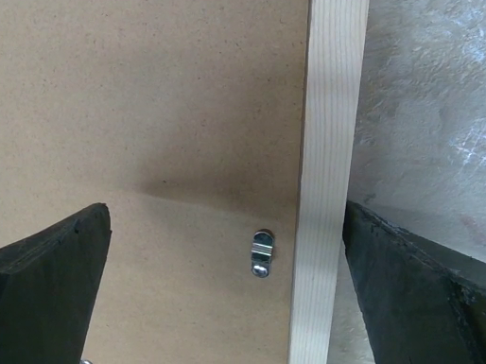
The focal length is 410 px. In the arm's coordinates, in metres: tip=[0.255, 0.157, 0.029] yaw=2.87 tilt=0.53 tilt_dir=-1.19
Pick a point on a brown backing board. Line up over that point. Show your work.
Brown backing board: pixel (64, 63)
Spot straight below the gripper: (235, 198)
Error right in the image: about -0.064 m
Error up in the image: about 0.050 m
Image right, in the arm's axes = (cos(yaw), sin(yaw)) = (cos(2.87), sin(2.87)) = (-0.963, 0.268)
Image up, in the arm's axes = (-sin(yaw), cos(yaw)) = (-0.268, -0.963)
Move = error right * image right + error up * image up = -0.064 * (-0.963, 0.268) + 0.050 * (-0.268, -0.963) = (0.048, -0.065) m
Target = tip + move = (0.255, 0.157) + (0.048, -0.065) = (0.303, 0.092) m
Distance to move = sqrt(0.048^2 + (-0.065)^2) = 0.081 m
Lined up before the move (within 0.02 m)? 0.081 >= 0.02, so no
